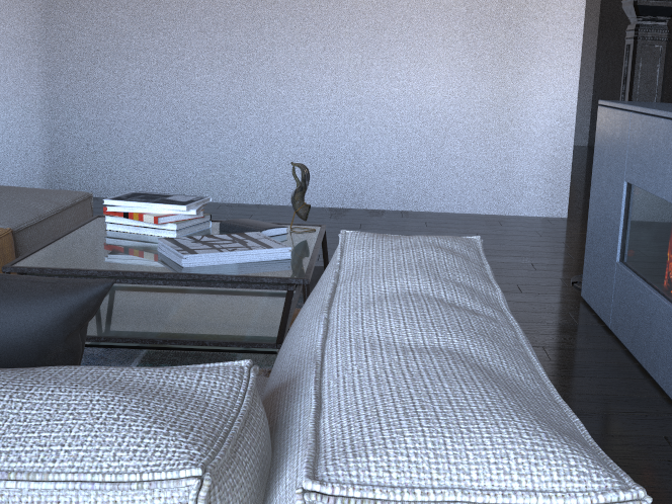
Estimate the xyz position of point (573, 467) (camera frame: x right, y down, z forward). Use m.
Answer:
(0.18, 0.16, 0.68)

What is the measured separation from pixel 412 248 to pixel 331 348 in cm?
45

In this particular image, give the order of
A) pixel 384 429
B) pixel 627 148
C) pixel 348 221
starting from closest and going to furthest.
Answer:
pixel 384 429 < pixel 627 148 < pixel 348 221

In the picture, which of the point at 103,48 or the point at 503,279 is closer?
the point at 503,279

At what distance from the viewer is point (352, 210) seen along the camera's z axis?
5.82 m

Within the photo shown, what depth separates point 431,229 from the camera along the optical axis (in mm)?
5245

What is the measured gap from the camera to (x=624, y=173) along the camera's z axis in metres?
3.17

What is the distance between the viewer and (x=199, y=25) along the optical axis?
5679mm

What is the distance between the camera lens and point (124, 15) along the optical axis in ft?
18.7

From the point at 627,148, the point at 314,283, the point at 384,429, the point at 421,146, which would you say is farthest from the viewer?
the point at 421,146

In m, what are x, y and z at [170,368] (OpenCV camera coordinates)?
(-0.16, 0.11, 0.88)

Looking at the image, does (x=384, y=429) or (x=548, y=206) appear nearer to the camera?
(x=384, y=429)

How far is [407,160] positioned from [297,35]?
1.05m

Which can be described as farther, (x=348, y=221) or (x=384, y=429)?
(x=348, y=221)

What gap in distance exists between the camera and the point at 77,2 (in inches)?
224

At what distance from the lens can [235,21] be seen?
5661mm

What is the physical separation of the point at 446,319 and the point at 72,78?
5.20 metres

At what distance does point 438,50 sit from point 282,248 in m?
3.51

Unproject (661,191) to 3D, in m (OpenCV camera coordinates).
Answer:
(1.02, -0.19, 2.76)

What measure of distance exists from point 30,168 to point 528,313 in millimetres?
3706

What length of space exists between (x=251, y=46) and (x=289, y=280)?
3721 mm

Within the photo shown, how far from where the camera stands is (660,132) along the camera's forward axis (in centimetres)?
279

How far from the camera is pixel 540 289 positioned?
390cm
